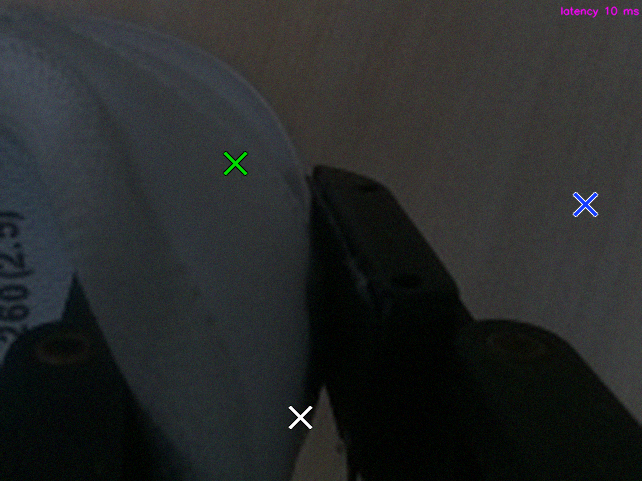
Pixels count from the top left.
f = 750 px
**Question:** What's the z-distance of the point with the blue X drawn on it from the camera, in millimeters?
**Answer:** 169 millimeters

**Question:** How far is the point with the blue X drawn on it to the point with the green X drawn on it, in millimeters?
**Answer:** 100 millimeters

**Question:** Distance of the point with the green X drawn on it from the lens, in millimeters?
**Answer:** 93 millimeters

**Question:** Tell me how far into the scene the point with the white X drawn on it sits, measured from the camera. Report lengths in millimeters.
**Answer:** 85 millimeters

